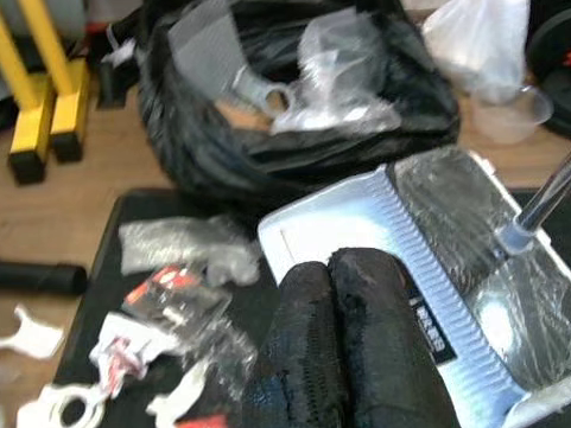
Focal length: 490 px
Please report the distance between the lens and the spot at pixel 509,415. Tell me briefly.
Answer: Somewhere near 37.4 centimetres.
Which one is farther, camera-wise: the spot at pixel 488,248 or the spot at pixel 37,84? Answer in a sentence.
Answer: The spot at pixel 37,84 is deeper.
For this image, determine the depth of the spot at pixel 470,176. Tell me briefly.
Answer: About 46.7 centimetres from the camera.
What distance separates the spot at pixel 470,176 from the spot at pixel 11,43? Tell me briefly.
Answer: Roughly 89.0 centimetres.
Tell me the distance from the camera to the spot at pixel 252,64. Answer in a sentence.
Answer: I'd estimate 87.2 centimetres.
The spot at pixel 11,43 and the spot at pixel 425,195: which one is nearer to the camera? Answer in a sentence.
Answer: The spot at pixel 425,195 is closest.
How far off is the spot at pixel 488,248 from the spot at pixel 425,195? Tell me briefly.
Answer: Close to 7.4 centimetres.
